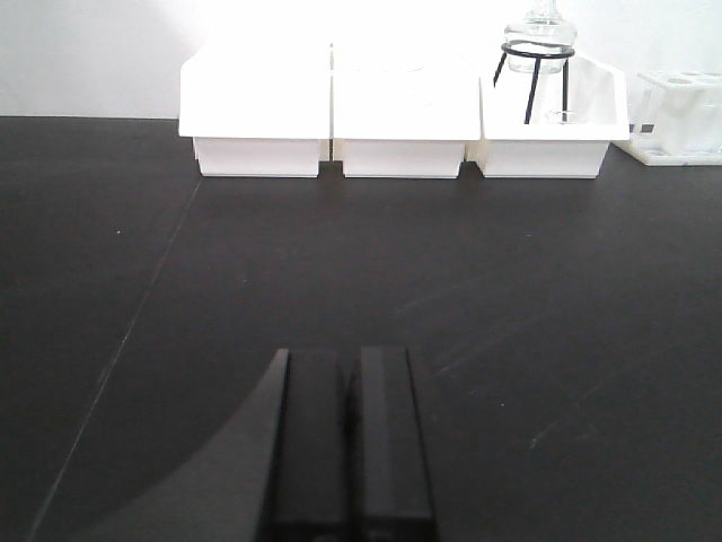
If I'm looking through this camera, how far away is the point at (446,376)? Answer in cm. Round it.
Roughly 34 cm.

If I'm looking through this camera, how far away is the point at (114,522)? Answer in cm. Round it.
Roughly 6 cm.

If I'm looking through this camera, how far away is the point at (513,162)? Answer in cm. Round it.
Roughly 60 cm.

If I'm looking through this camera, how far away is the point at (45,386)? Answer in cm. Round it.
Roughly 32 cm.

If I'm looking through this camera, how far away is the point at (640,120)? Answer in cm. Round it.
Roughly 71 cm.

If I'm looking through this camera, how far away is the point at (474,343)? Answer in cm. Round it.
Roughly 37 cm.

